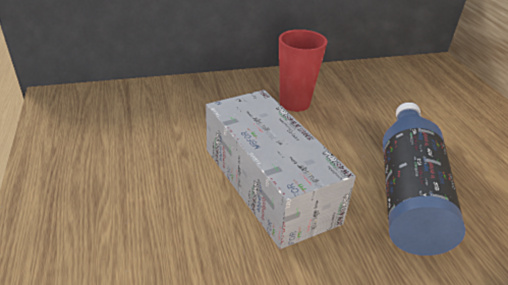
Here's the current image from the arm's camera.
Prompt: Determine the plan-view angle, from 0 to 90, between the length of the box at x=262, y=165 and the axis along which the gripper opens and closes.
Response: 64°

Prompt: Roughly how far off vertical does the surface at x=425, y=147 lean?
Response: 89°

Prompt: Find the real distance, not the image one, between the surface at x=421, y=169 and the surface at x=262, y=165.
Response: 163 millimeters

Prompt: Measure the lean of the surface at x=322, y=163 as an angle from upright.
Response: 90°

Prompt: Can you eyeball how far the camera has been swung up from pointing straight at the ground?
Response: 53°

